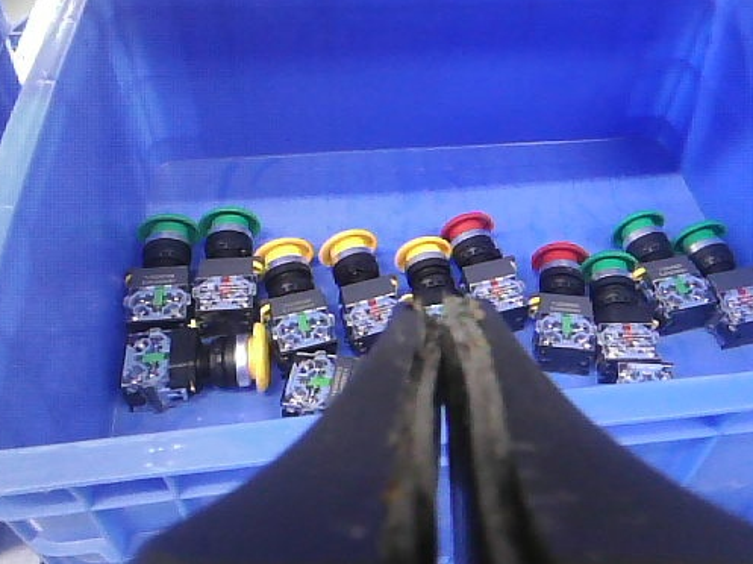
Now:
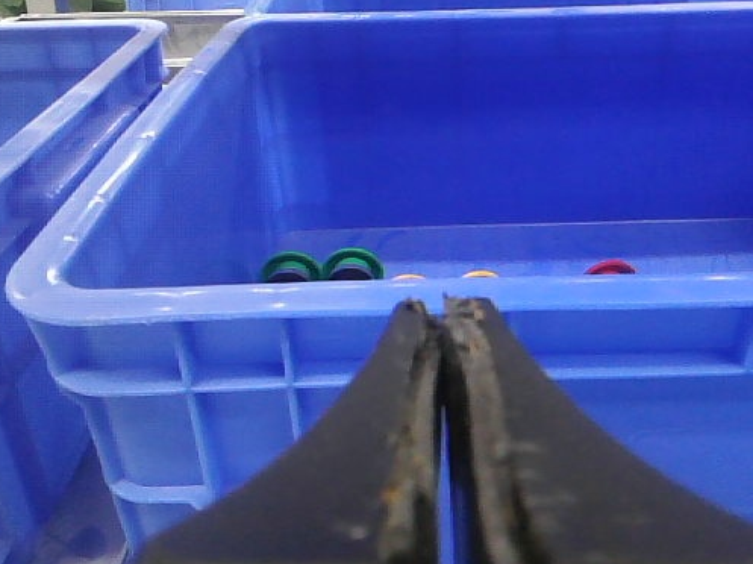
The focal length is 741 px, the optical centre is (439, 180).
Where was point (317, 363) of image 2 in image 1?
[199, 483]
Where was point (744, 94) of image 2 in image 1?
[603, 38]
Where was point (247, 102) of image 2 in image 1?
[103, 65]
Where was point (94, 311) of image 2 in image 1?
out of view
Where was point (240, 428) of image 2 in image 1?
[136, 517]
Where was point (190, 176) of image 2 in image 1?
[54, 208]
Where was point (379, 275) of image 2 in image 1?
[255, 227]
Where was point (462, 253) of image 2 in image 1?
[336, 186]
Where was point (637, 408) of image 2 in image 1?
hidden
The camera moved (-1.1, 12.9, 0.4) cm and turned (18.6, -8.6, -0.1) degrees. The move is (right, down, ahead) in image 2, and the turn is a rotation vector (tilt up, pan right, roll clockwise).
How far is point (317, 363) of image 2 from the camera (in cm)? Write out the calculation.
Match in image 1: (199, 483)
Lens distortion: small
With the camera's turn undone = (199, 483) rotated by (-18.6, 8.6, 0.1) degrees = (279, 798)
Disparity in y = 798 - 363 = 435 px
Pixels from centre = 798 - 180 = 618 px
Depth = (focal length × move down - pixels from centre × move ahead) / disparity = (741 × 12.9 - 618 × 0.4) / 435 = (9558.9 - 247.2) / 435 = 9311.7 / 435 = 21.4 cm
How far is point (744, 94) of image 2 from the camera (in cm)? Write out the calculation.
Match in image 1: (603, 38)
Lens distortion: small
With the camera's turn undone = (603, 38) rotated by (-18.6, 8.6, 0.1) degrees = (723, 281)
Disparity in y = 281 - 94 = 187 px
Pixels from centre = 281 - 180 = 101 px
Depth = (focal length × move down - pixels from centre × move ahead) / disparity = (741 × 12.9 - 101 × 0.4) / 187 = (9558.9 - 40.4) / 187 = 9518.5 / 187 = 50.9 cm
